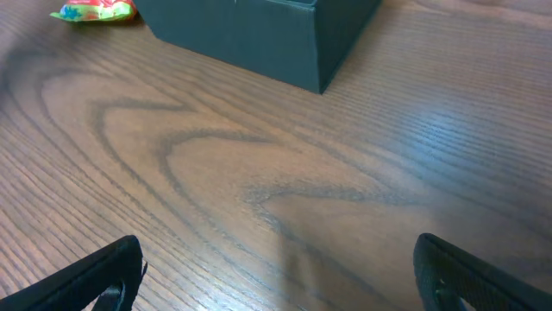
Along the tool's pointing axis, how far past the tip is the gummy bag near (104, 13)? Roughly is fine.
~29 centimeters

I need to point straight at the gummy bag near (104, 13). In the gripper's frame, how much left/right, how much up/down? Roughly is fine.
20 centimeters to the left, 9 centimeters up

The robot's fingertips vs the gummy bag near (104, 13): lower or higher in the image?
lower

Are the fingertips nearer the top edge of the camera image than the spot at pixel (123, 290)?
yes

